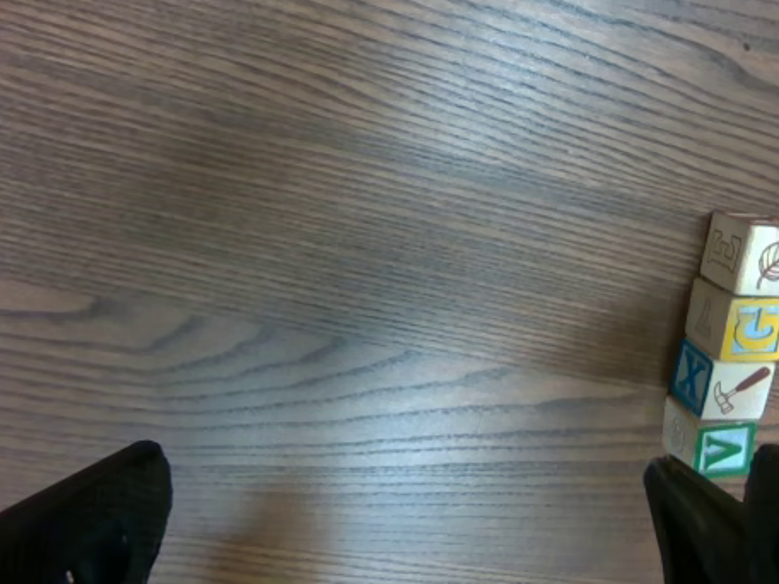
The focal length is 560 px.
Looking down the gripper's axis, the fingertips are behind the hammer block @ (723, 388) by 131 mm.
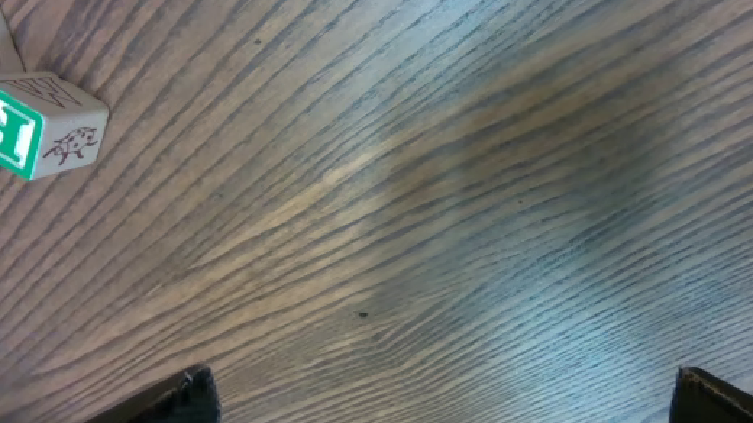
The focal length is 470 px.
Looking down the gripper's axis, the fingertips are behind the white block @ (45, 119) by 99 mm.
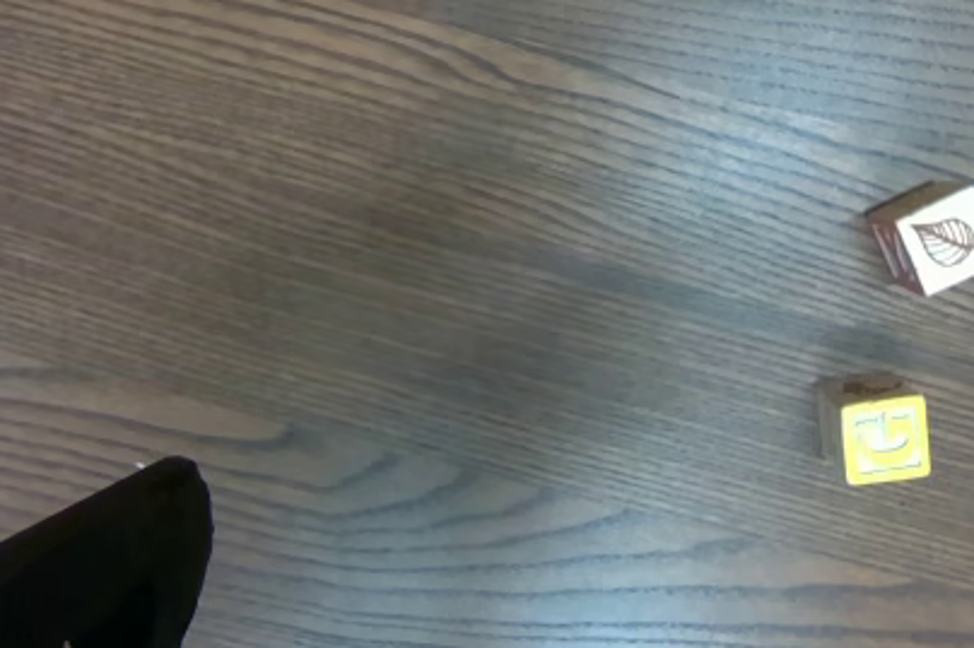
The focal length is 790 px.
Looking down the gripper's axis, the fingertips are behind the yellow-edged cube @ (873, 420) by 145 mm.
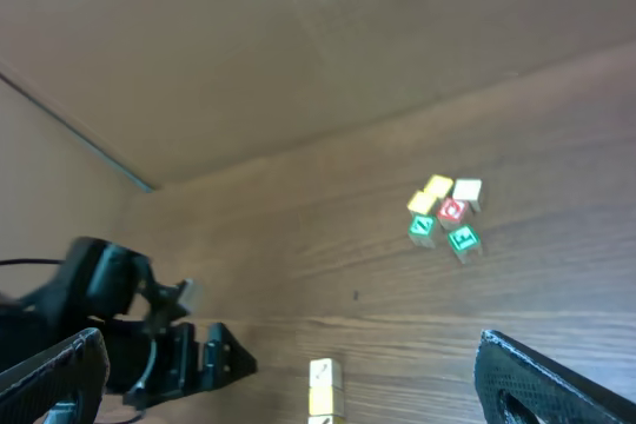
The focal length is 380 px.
Looking down the gripper's axis, the fingertips are behind the green-faced block @ (424, 225) by 362 mm.
